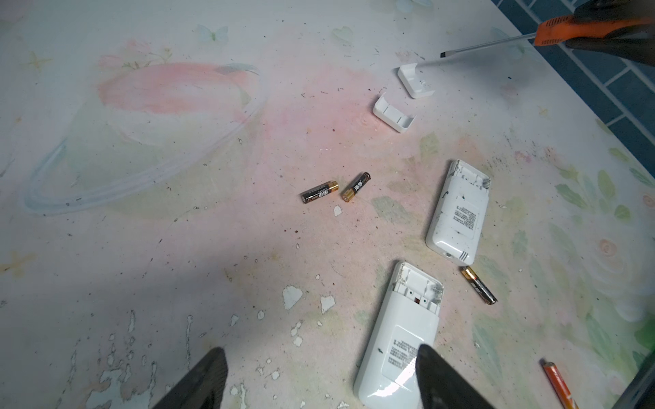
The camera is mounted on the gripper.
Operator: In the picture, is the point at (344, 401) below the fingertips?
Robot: yes
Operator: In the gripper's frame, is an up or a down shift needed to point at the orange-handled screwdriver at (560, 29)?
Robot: up
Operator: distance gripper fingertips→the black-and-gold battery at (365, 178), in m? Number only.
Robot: 0.213
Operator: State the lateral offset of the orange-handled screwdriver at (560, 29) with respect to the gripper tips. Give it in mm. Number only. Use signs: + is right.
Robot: 263
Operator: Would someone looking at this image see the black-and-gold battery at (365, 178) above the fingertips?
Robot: yes
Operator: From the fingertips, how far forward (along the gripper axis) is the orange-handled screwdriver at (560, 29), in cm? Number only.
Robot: 24.4
